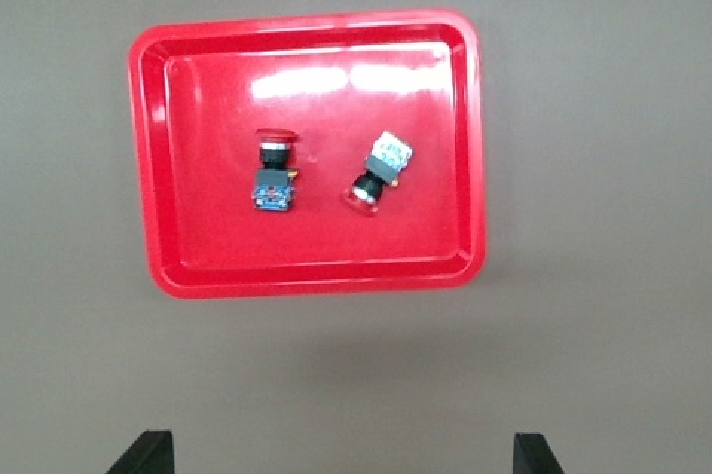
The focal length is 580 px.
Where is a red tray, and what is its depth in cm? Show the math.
Pixel: (199, 268)
Endpoints: (138, 161), (483, 146)
Size in pixels = √((483 − 138)² + (161 − 146)²) = 345 px
Physical size ≈ 33.2 cm
Depth = focal length × physical size ÷ size in pixels = 580 × 33.2 ÷ 345 = 55.8 cm
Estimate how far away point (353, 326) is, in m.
0.61
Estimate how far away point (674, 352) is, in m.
0.61
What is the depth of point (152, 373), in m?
0.63
